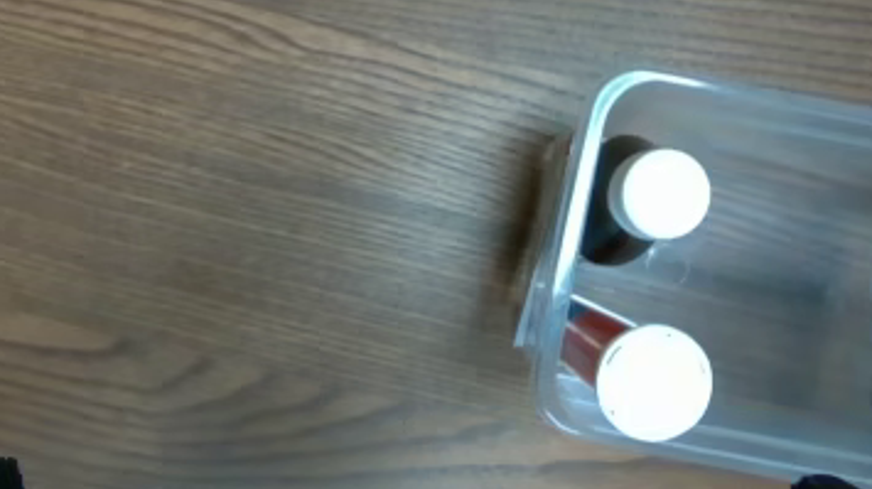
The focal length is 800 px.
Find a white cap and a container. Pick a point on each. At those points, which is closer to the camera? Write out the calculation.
White cap: pixel (652, 379), depth ≈ 23.1 cm
Container: pixel (794, 283), depth ≈ 37.9 cm
Compare the depths: 23.1 < 37.9
Closer to the camera: white cap
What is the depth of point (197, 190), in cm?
36.5
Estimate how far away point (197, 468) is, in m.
0.364
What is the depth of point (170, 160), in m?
0.365
